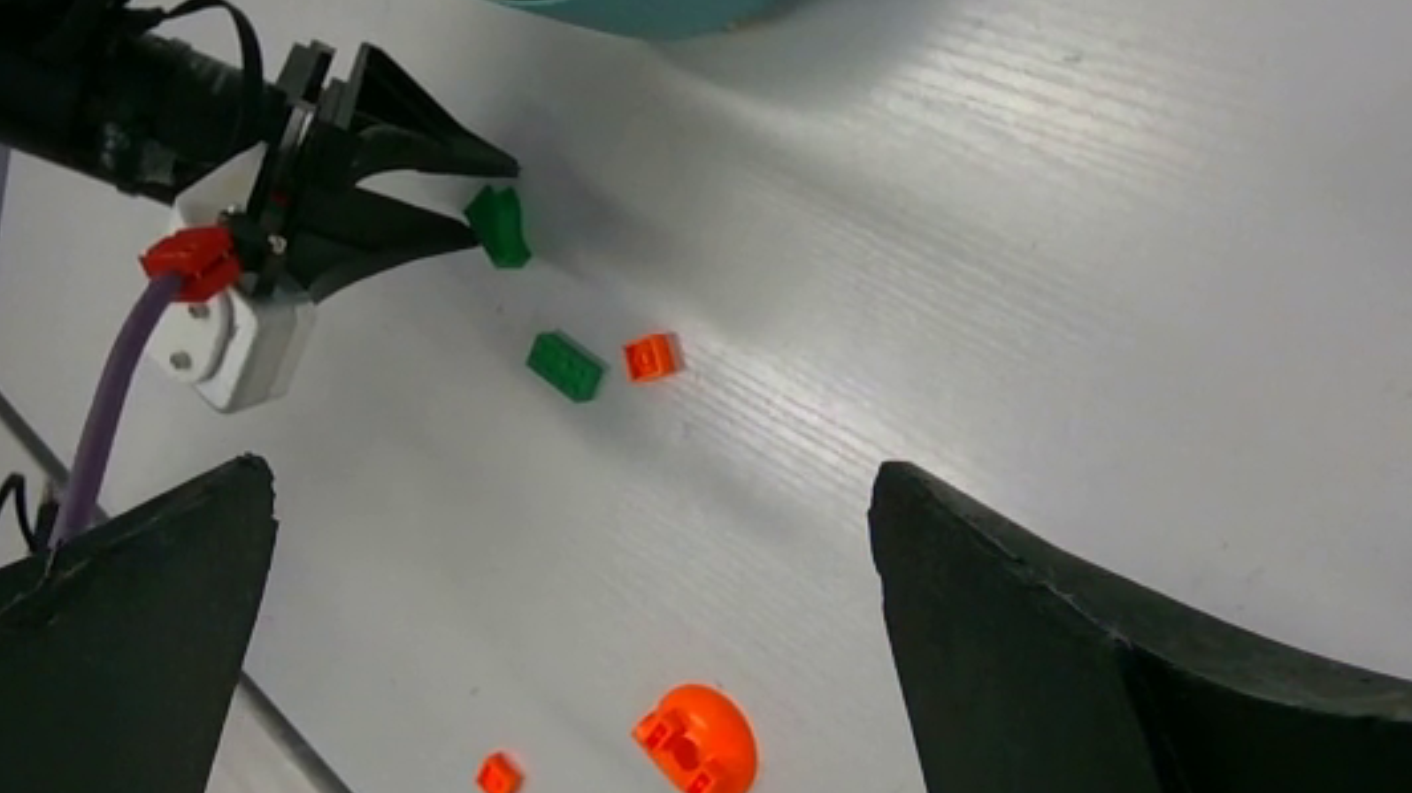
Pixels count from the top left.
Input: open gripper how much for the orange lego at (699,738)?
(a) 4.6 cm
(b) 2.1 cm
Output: a
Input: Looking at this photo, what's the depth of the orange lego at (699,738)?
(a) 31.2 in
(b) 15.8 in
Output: b
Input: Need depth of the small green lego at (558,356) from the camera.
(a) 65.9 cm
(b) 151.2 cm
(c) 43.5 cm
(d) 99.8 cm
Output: c
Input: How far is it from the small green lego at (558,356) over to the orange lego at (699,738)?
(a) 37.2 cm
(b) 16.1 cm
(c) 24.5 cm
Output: b
